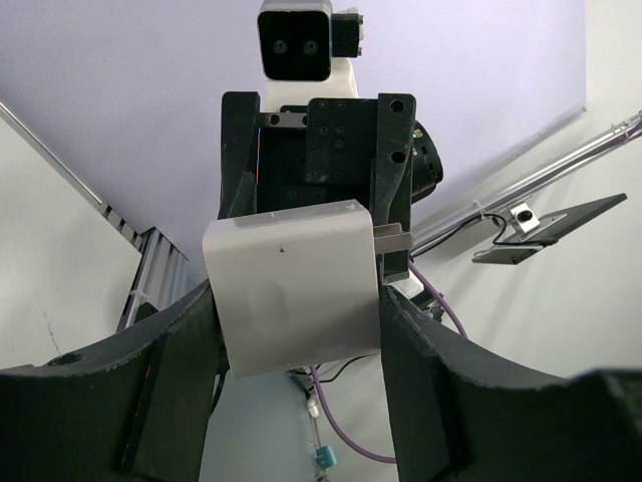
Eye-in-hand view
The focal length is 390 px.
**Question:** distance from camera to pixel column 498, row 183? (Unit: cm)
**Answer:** 83.1 centimetres

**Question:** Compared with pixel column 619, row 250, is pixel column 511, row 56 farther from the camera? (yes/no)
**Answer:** no

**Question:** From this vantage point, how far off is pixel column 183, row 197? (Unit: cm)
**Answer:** 67.4 centimetres

